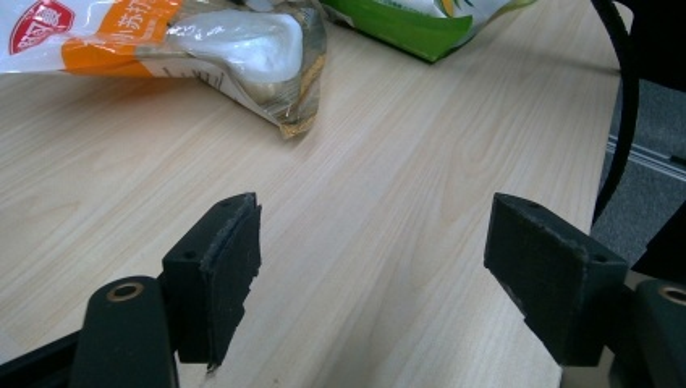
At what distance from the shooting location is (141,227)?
0.578 feet

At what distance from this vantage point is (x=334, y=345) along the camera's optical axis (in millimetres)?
148

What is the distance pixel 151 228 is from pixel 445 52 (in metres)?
0.233

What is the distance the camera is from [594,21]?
33.1 centimetres

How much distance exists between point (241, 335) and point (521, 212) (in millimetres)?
120

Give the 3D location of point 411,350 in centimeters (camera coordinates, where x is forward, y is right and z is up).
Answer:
(14.8, 2.9, -6.6)

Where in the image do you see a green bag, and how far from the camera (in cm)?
(413, 20), 24.4 cm

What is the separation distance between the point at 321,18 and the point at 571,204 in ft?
0.727

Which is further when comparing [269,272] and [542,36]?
[542,36]

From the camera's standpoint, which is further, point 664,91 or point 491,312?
point 664,91

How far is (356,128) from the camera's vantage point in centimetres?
22.6

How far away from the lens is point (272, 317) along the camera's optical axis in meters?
0.153

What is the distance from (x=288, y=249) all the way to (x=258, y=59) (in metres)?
0.113

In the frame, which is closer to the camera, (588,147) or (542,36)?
(588,147)

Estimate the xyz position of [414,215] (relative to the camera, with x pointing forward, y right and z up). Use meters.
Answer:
(0.189, 0.039, -0.012)

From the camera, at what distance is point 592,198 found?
7.97 inches

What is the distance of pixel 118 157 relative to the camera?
0.663 feet

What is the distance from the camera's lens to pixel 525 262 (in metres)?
0.086
